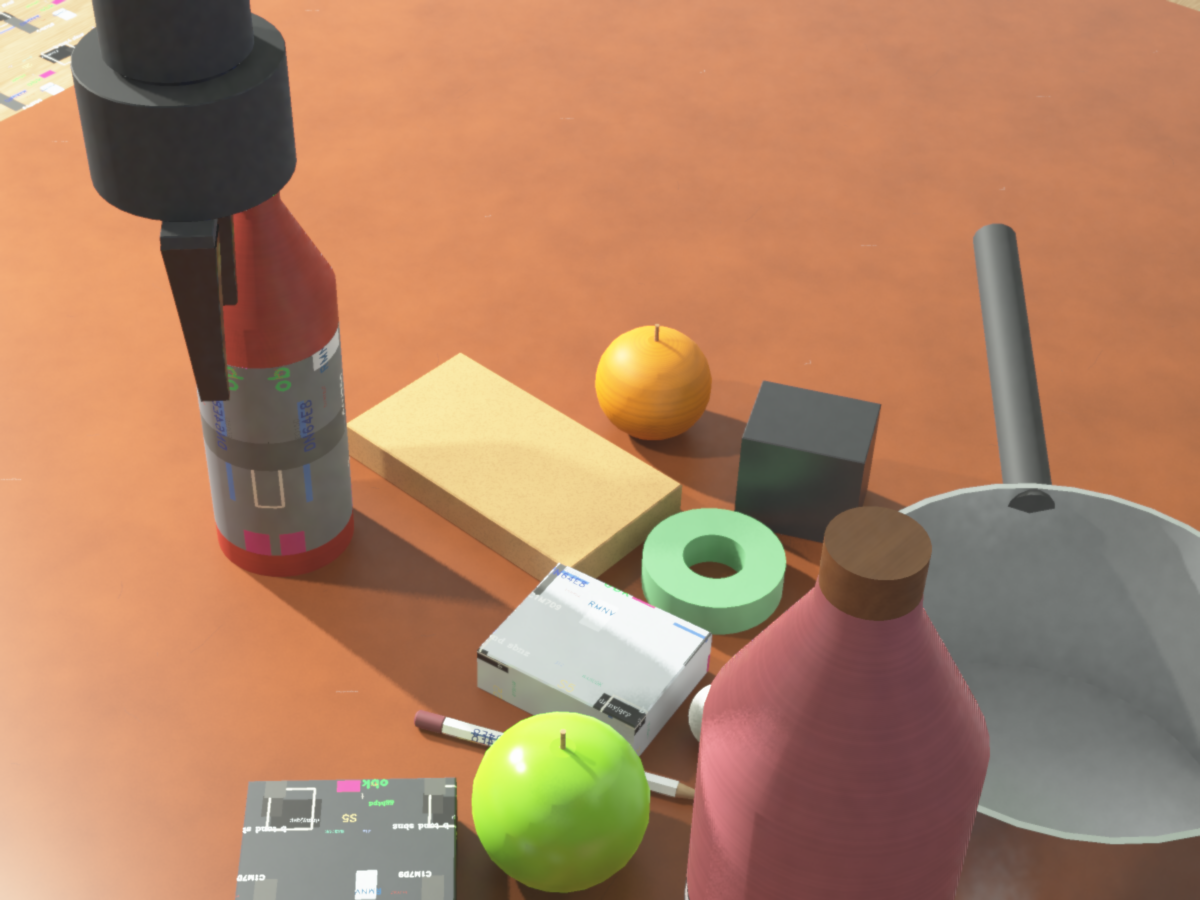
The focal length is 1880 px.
Input: The box at pixel (x=513, y=470) is how far from the camera, in m?
Output: 0.982 m
Input: What is the Euclidean distance between the bottle at pixel (x=280, y=406) and the box at pixel (x=513, y=470), in m?
Output: 0.151 m
Input: From where this photo was taken, how far away is the block at pixel (x=804, y=459), in m?
Output: 0.946 m
Input: Which of the bottle at pixel (x=280, y=406) and the spot at (x=724, y=804) is at the greater distance from the camera?
Output: the bottle at pixel (x=280, y=406)
